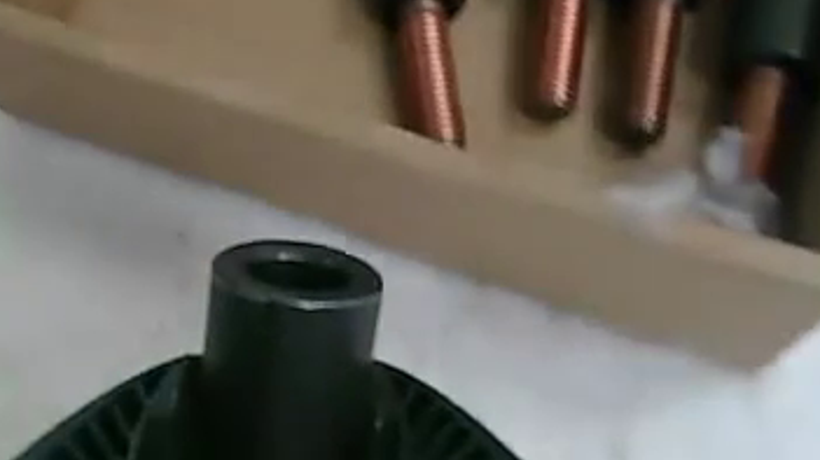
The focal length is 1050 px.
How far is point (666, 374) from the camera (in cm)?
19.0
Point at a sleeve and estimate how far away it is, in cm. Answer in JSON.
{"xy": [290, 323], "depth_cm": 10.9}
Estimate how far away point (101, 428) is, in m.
0.11
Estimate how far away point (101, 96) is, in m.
0.18
